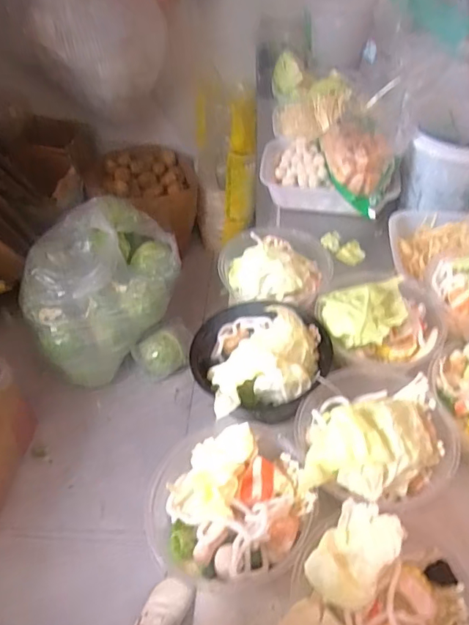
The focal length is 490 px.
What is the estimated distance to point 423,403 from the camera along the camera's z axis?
533 mm

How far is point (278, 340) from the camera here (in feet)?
1.850

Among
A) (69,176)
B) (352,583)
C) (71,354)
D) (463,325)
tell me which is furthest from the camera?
(69,176)

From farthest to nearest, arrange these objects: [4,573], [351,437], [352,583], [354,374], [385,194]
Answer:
1. [4,573]
2. [385,194]
3. [354,374]
4. [351,437]
5. [352,583]

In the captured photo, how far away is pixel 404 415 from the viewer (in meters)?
0.488

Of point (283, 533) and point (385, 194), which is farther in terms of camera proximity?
point (385, 194)

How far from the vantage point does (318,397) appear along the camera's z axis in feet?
1.795

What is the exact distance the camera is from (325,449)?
47.6 cm

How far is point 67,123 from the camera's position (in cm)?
228.3

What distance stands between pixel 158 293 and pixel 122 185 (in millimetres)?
905

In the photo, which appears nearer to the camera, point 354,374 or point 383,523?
point 383,523

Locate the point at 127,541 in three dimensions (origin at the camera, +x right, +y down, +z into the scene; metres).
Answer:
(-0.297, 0.644, 1.391)

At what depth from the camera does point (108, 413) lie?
5.571 feet

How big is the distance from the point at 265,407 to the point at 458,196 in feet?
2.117

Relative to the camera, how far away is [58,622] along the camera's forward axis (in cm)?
127.0

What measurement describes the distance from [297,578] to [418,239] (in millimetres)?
690

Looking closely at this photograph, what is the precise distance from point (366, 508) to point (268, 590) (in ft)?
0.426

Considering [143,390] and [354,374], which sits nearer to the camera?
[354,374]

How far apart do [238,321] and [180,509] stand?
243mm

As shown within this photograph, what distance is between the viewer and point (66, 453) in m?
1.604

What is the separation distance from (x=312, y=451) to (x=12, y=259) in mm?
1673

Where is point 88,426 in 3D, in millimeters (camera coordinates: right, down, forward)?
(-483, 381, 1668)

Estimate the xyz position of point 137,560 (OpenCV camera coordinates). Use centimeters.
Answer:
(-25.9, 67.3, 134.3)
